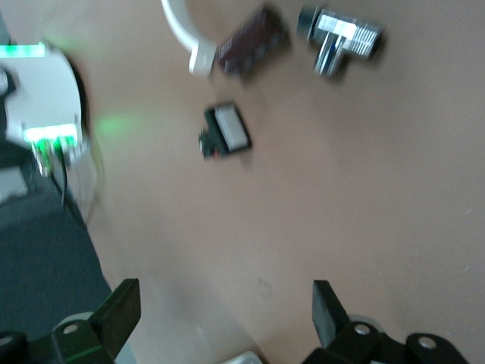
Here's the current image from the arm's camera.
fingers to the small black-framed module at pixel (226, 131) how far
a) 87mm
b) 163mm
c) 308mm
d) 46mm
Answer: b) 163mm
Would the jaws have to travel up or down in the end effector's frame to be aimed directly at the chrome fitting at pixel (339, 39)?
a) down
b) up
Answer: b) up
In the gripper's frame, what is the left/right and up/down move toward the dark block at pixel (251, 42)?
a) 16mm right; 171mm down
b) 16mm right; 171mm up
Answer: b) 16mm right; 171mm up
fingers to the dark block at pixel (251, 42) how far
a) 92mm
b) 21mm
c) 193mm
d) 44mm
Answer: c) 193mm
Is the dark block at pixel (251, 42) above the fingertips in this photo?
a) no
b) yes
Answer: b) yes
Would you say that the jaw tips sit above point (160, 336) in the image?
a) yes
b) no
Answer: a) yes
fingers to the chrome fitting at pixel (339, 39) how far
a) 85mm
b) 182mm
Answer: b) 182mm
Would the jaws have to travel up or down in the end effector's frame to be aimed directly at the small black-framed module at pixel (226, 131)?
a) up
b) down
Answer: a) up
